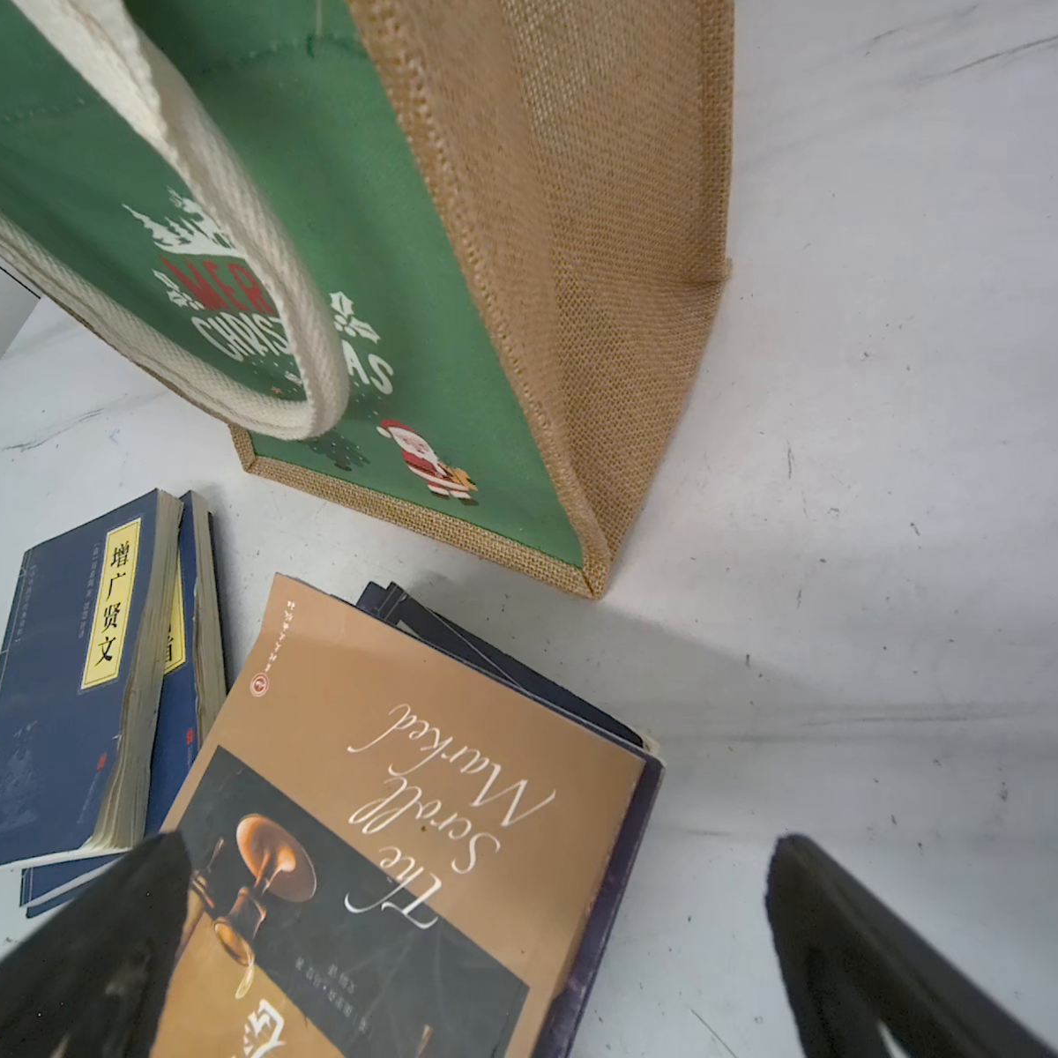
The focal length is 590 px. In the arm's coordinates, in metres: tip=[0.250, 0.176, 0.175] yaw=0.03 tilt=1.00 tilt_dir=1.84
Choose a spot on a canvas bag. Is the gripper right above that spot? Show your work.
Canvas bag: at (384, 218)
Where the gripper would land: (584, 868)
Error right in the image ≈ -0.017 m
Error up in the image ≈ 0.131 m
Image right, in the arm's axes = (cos(yaw), sin(yaw)) = (cos(0.03), sin(0.03)) = (1.000, 0.030)
Image up, in the arm's axes = (-sin(yaw), cos(yaw)) = (-0.030, 1.000)
Move = error right · image right + error up · image up = -0.017 · (1.000, 0.030) + 0.131 · (-0.030, 1.000) = (-0.021, 0.130) m
Target = tip + move = (0.250, 0.176) + (-0.021, 0.130) = (0.229, 0.306) m
Distance to move = √((-0.021)² + 0.130²) = 0.132 m
Lined up (within 0.02 m)? 0.132 ≥ 0.02, so no
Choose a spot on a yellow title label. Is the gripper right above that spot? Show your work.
Yellow title label: at (120, 560)
Where the gripper would land: (584, 868)
Error right in the image ≈ -0.274 m
Error up in the image ≈ 0.149 m
Image right, in the arm's axes = (cos(yaw), sin(yaw)) = (cos(0.03), sin(0.03)) = (1.000, 0.030)
Image up, in the arm's axes = (-sin(yaw), cos(yaw)) = (-0.030, 1.000)
Move = error right · image right + error up · image up = -0.274 · (1.000, 0.030) + 0.149 · (-0.030, 1.000) = (-0.278, 0.141) m
Target = tip + move = (0.250, 0.176) + (-0.278, 0.141) = (-0.028, 0.317) m
Distance to move = √((-0.278)² + 0.141²) = 0.312 m
Lined up (within 0.02 m)? 0.312 ≥ 0.02, so no
